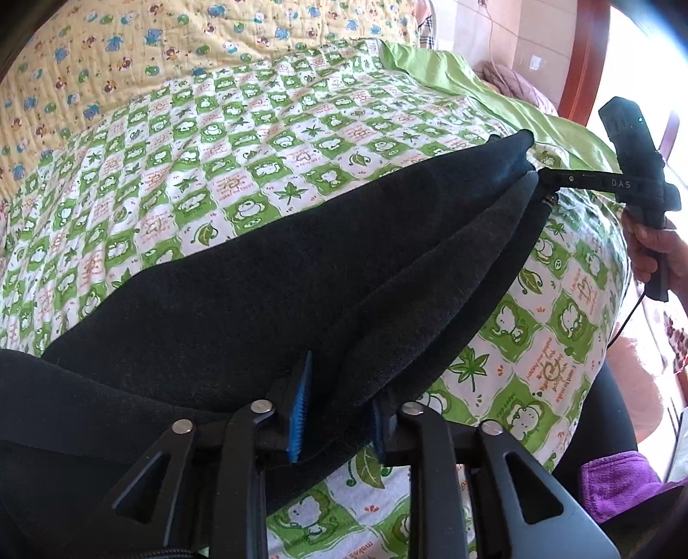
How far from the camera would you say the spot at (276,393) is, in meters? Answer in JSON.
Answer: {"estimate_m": 0.086}
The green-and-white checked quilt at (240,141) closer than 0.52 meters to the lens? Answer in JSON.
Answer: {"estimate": true}
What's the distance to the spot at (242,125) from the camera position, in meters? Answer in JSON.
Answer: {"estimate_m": 0.292}
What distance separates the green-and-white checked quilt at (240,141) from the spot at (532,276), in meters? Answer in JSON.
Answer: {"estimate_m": 0.332}
